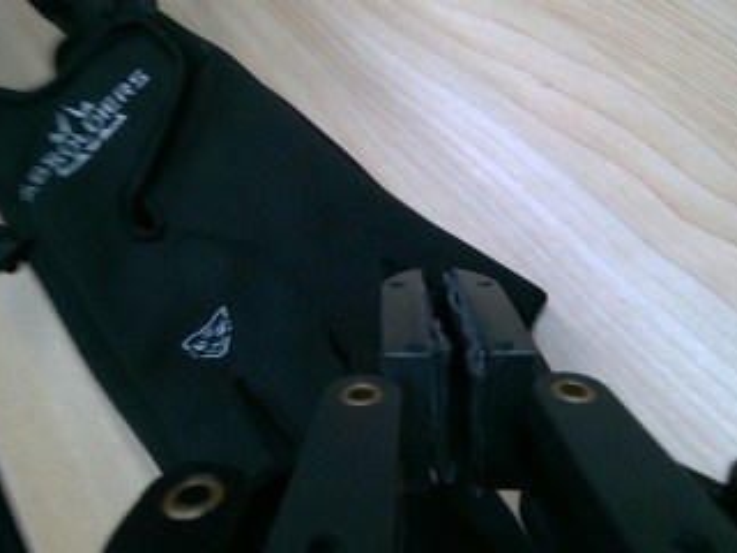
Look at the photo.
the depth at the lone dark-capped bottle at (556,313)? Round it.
There isn't a lone dark-capped bottle in this view.
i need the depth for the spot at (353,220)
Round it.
Roughly 18 cm from the viewpoint.
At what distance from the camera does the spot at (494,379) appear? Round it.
About 8 cm.
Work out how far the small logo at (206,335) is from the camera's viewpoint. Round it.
About 17 cm from the camera.
